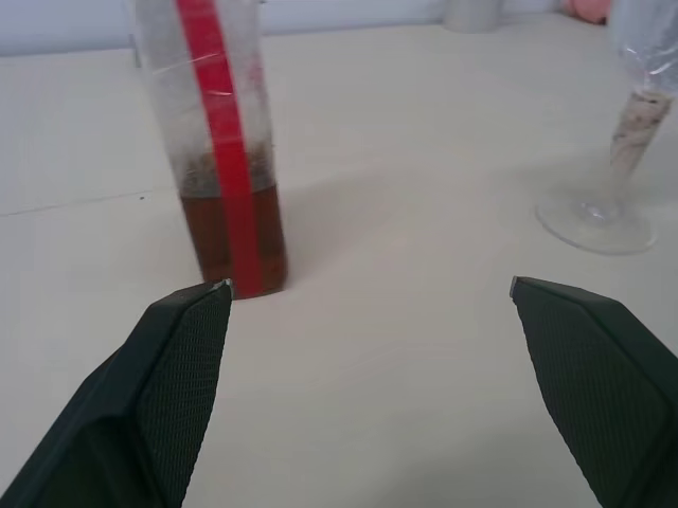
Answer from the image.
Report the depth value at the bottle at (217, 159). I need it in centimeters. 16.7 centimeters
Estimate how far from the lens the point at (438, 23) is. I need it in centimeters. 70.6 centimeters
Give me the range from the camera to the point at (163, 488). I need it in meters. 0.064 meters
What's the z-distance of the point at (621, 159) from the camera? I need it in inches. 9.1 inches
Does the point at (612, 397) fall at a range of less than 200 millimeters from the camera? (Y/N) Y
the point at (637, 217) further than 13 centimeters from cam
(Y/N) Y
